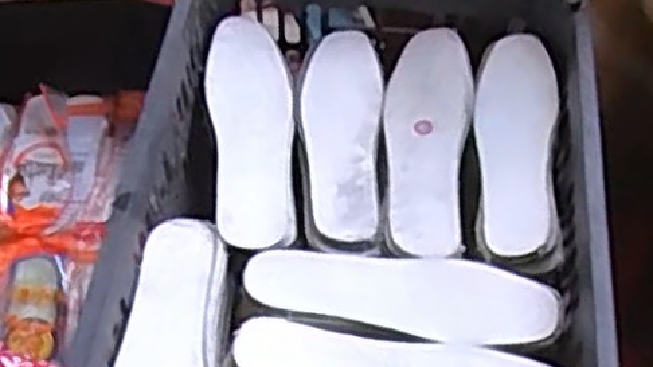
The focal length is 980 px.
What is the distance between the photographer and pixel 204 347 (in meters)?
0.685

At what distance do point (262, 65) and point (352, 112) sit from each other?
0.303 ft

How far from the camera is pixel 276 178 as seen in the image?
2.589 ft

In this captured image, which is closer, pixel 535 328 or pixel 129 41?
pixel 535 328

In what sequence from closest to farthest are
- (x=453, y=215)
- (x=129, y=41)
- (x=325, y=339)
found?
(x=325, y=339), (x=453, y=215), (x=129, y=41)

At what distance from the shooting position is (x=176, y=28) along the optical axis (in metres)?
0.812

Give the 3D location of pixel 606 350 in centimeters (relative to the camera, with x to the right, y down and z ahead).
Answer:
(18.1, 10.8, 63.5)

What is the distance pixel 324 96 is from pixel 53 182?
0.328 m

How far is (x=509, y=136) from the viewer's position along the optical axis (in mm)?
817

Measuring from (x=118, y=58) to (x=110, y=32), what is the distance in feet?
0.136

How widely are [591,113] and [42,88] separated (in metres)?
0.599

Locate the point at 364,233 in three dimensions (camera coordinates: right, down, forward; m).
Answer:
(0.029, 0.038, 0.752)

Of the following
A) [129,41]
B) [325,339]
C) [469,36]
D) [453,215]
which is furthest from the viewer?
[129,41]

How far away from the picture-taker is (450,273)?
0.735 metres

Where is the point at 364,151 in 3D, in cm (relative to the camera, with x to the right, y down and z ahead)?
(3.1, -2.6, 80.6)

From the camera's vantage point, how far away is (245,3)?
0.877m

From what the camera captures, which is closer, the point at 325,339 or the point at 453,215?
the point at 325,339

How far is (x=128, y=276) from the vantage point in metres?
0.692

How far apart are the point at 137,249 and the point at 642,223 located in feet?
1.560

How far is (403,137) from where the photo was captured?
0.816 meters

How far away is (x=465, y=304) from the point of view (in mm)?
709

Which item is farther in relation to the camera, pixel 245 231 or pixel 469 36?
pixel 469 36

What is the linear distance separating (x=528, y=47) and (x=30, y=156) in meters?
0.518
